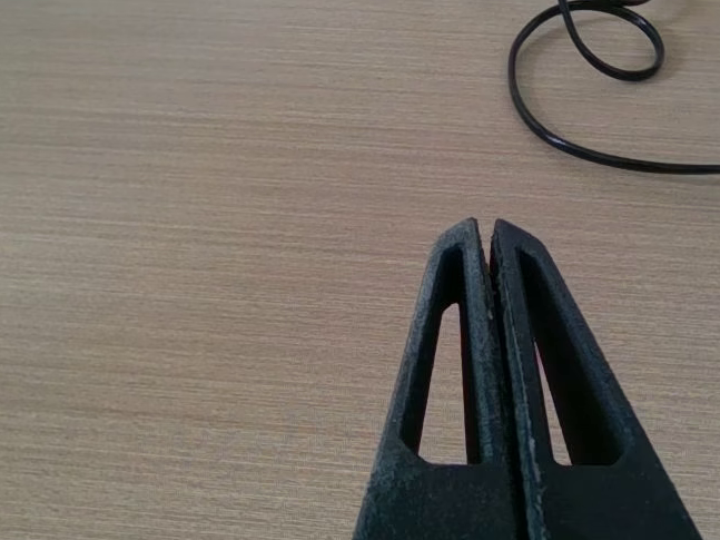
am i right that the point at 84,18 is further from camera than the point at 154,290 yes
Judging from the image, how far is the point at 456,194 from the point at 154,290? around 0.115 m
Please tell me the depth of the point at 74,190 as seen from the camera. around 0.287 m
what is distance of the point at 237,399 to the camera around 0.219 m
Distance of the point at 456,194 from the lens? around 0.275 m
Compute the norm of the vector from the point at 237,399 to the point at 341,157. around 0.116 m
